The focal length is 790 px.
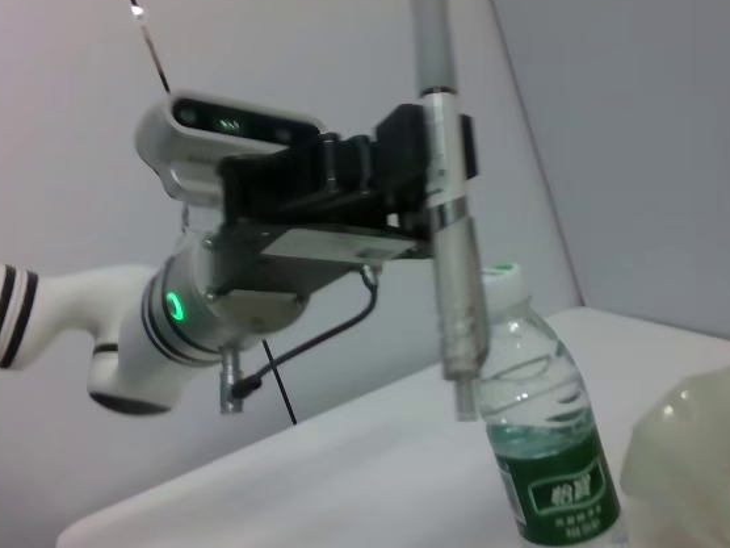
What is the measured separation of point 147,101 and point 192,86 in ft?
0.153

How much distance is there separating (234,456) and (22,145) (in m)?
0.360

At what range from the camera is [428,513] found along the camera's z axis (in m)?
0.569

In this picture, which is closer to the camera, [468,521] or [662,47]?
[468,521]

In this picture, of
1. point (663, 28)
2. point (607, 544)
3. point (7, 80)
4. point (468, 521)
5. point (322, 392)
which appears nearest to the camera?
point (607, 544)

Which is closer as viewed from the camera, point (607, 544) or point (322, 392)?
point (607, 544)

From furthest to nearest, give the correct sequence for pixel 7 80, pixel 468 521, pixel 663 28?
pixel 7 80 > pixel 663 28 > pixel 468 521

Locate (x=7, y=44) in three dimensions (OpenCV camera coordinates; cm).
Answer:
(-33.1, -21.3, 75.6)

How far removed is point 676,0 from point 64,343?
61.4 cm

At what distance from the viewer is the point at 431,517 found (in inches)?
22.17

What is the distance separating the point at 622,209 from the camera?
2.499 feet

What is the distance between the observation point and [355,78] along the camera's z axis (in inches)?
32.70

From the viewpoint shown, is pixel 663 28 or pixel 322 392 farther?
pixel 322 392

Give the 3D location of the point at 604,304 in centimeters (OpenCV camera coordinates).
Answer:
(26.1, 3.3, 86.0)

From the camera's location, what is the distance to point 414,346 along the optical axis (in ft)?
2.879

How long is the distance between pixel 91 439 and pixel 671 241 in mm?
581

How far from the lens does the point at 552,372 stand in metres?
0.418

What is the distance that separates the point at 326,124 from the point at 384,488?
38.6 cm

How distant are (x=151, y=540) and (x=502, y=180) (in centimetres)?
50.2

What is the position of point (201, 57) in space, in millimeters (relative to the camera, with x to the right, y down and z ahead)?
(-163, -216, 804)

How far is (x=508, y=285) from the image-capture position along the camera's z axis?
411 mm

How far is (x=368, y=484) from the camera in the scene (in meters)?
0.645

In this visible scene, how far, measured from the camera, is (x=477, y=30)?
2.784ft
